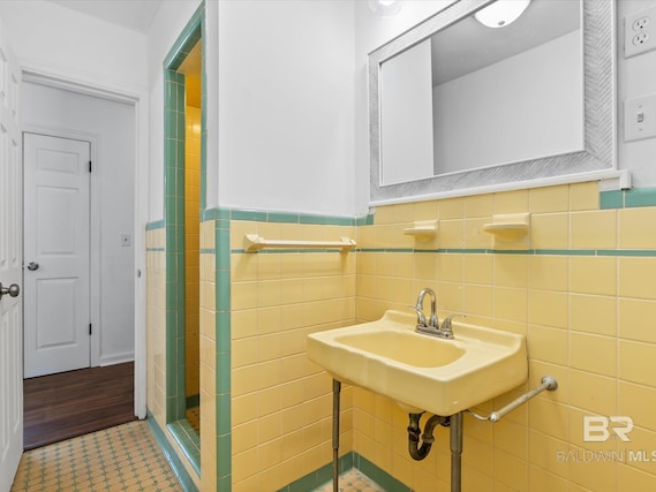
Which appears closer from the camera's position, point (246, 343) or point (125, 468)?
point (246, 343)

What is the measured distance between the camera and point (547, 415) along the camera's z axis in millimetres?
1081

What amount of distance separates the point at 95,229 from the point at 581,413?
3635mm

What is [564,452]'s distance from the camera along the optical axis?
3.41ft

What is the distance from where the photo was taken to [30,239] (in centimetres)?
296

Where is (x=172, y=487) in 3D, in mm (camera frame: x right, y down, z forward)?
(-707, 1100, 1624)

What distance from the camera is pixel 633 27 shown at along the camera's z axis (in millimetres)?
916

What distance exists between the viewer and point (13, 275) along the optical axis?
1688mm

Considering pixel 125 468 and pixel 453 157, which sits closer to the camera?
pixel 453 157

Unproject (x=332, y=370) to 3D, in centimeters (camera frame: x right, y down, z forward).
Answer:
(2, 41, 117)

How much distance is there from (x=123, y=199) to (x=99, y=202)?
0.19 metres

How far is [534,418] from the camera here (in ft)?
3.64

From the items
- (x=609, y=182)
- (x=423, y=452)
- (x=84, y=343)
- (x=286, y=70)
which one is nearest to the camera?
(x=609, y=182)

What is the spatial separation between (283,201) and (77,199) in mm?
2592

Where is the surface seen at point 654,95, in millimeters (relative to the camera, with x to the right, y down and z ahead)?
(812, -376, 884)

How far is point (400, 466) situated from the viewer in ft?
5.00

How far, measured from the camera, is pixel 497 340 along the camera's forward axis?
1162 millimetres

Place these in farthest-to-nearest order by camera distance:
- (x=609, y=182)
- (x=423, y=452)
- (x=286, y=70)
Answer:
(x=286, y=70), (x=423, y=452), (x=609, y=182)

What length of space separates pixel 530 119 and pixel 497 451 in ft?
3.64

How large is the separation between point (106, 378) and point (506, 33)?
3476 millimetres

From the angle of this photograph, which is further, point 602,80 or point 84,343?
point 84,343

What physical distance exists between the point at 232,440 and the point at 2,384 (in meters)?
1.00

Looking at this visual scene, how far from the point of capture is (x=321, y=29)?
163 centimetres
